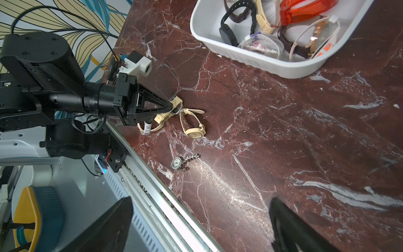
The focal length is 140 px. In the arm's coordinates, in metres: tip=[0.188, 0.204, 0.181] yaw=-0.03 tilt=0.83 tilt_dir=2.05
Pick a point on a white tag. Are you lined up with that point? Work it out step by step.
White tag: at (147, 126)
Where the gripper would land if lowered vertically: (246, 178)
Gap right in the picture ≈ -0.217 m
Gap up in the picture ≈ 0.102 m
Picture right, in the arm's axes = (cos(yaw), sin(yaw)) = (cos(-0.03), sin(-0.03)) = (1.000, -0.030)
Picture up, in the arm's axes = (-sin(yaw), cos(yaw)) = (0.030, 1.000)
Move = gap right × picture right + gap up × picture up = -0.217 × (1.000, -0.030) + 0.102 × (0.030, 1.000) = (-0.214, 0.109) m
New position = tip + move = (0.188, 0.204) + (-0.214, 0.109) = (-0.026, 0.313) m
Distance to move = √((-0.214)² + 0.109²) = 0.240 m
Lined up (within 0.02 m)? 0.240 ≥ 0.02, so no
